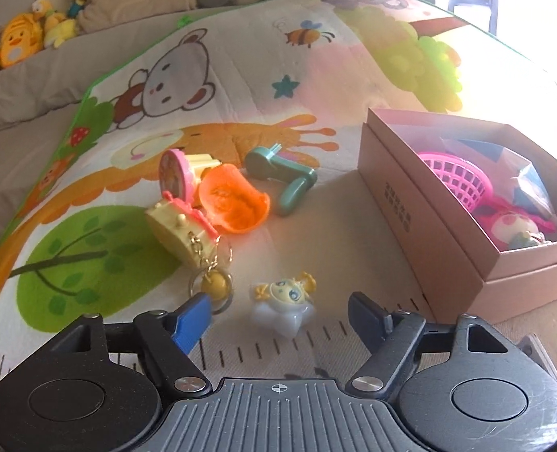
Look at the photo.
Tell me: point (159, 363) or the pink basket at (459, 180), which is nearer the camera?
point (159, 363)
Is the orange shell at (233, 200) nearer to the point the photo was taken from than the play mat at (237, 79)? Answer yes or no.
yes
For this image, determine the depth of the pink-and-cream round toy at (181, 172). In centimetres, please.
21.3 centimetres
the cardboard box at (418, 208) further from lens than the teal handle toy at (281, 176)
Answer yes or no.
no
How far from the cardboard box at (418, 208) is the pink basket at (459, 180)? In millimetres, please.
50 millimetres
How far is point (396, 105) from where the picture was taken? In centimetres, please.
40.8 centimetres
